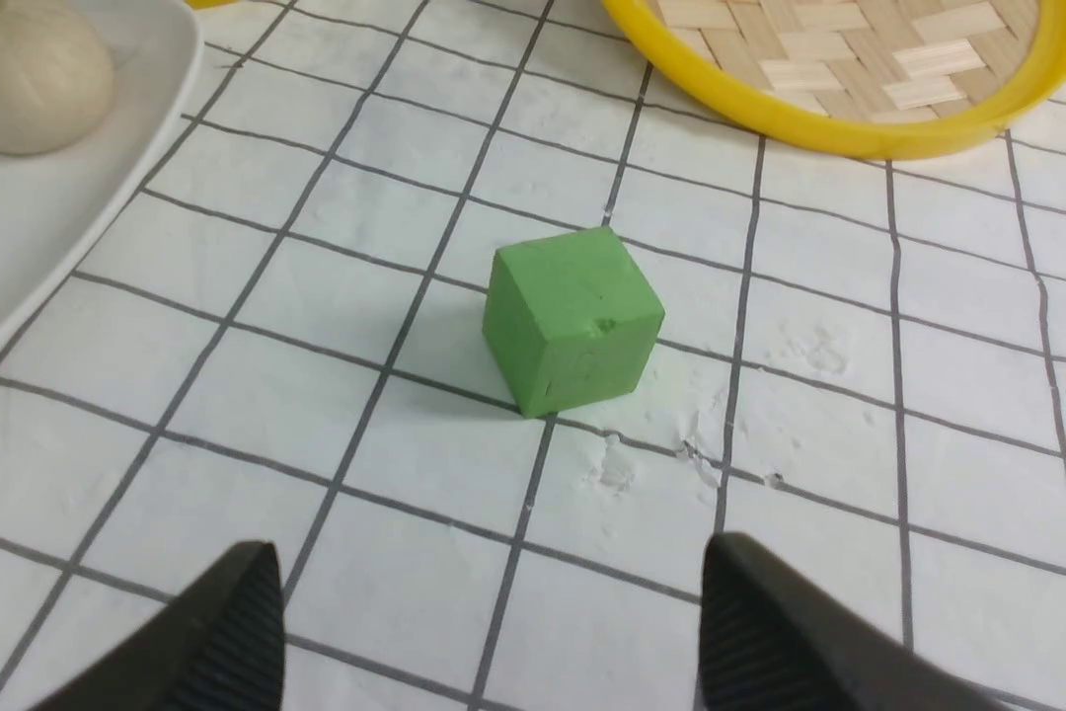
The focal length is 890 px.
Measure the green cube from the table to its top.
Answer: 0.035 m
